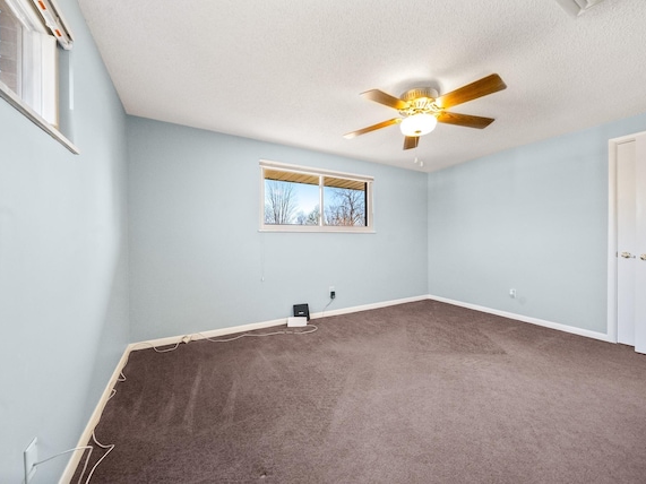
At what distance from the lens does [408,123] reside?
6.96ft

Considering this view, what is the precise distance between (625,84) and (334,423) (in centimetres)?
349

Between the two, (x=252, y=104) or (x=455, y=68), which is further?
(x=252, y=104)

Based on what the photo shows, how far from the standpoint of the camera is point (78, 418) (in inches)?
56.9

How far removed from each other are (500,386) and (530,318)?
6.83ft

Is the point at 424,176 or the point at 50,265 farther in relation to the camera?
the point at 424,176

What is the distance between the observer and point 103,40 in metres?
1.85

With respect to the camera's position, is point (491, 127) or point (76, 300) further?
point (491, 127)

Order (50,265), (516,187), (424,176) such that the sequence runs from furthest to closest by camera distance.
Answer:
(424,176) → (516,187) → (50,265)

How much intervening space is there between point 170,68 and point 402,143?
8.72ft

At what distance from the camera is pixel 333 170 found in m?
4.09

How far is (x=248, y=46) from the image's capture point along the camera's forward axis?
1.85 meters

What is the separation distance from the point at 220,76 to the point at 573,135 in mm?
3975

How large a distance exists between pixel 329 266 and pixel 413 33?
2966 millimetres

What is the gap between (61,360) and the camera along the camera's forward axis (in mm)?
1242

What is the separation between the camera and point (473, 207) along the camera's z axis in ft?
14.0

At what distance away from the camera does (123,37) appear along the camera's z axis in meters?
1.83

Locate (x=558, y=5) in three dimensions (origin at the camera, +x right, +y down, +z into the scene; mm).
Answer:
(1301, -1304, 1401)

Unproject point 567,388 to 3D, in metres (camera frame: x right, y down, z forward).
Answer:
(1.87, 1.11, 1.93)

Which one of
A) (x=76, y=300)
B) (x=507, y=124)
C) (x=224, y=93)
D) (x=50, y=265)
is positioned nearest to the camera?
(x=50, y=265)

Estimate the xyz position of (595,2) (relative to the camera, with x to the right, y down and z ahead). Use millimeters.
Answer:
(1452, -1269, 1339)

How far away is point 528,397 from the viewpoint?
6.04 ft

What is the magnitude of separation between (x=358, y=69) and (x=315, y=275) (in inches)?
104
